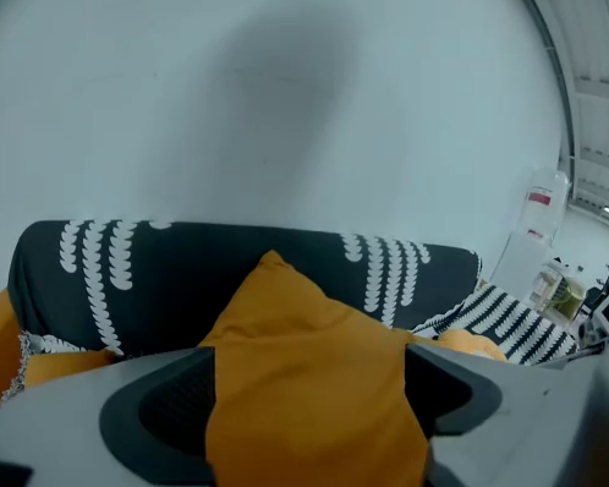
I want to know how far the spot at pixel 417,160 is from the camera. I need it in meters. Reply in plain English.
Looking through the camera, the spot at pixel 417,160 is about 0.413 meters away.
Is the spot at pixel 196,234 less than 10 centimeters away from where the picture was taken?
nope
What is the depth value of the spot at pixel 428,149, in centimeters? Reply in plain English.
In camera coordinates, the spot at pixel 428,149 has a depth of 41.0 centimeters.
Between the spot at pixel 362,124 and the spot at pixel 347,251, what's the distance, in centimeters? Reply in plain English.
The actual distance between the spot at pixel 362,124 and the spot at pixel 347,251 is close to 27.8 centimeters.
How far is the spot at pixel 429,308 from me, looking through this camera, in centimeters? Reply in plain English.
From the viewpoint of this photo, the spot at pixel 429,308 is 50.1 centimeters away.
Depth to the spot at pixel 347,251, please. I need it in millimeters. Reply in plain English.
The range from the camera to the spot at pixel 347,251 is 390 millimeters.
